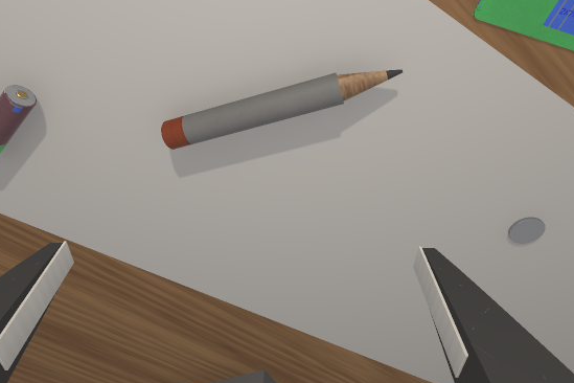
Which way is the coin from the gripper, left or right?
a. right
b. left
a.
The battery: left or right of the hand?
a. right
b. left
b.
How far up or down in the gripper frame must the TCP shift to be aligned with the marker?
Up by 0.3in
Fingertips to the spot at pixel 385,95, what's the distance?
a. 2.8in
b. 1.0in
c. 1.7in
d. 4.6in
d.
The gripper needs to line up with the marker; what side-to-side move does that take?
Right by 0.2in
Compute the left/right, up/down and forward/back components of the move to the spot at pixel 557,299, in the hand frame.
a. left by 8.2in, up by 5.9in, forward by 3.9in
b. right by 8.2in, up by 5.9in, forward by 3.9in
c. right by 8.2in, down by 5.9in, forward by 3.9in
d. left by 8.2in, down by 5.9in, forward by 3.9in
c.
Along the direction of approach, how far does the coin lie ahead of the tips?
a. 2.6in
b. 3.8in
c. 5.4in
b.
